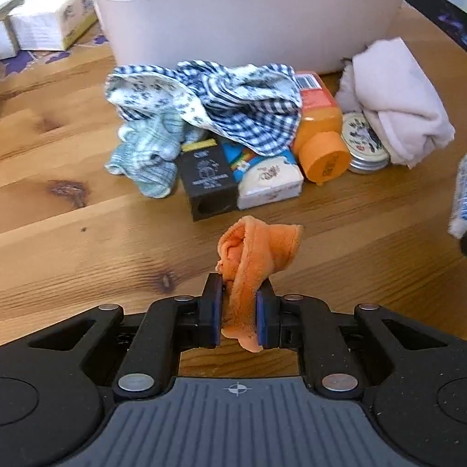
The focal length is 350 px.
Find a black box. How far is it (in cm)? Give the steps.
Pixel: (207, 183)
Edges: (196, 143), (219, 214)
Size in the image = sqrt((219 - 196)^2 + (214 - 143)^2) = 75 px
Actual size: about 5.4 cm
Distance from the camera = focal length * actual size / size in the image = 350 * 5.4 / 75 = 25.2 cm
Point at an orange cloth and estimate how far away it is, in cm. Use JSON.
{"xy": [253, 262], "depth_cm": 12.0}
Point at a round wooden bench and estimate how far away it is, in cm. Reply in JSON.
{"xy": [8, 220], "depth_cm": 24.0}
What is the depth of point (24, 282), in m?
0.220
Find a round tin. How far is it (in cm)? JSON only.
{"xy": [367, 141], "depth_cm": 27.7}
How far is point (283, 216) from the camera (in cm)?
25.9
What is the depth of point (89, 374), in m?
0.064
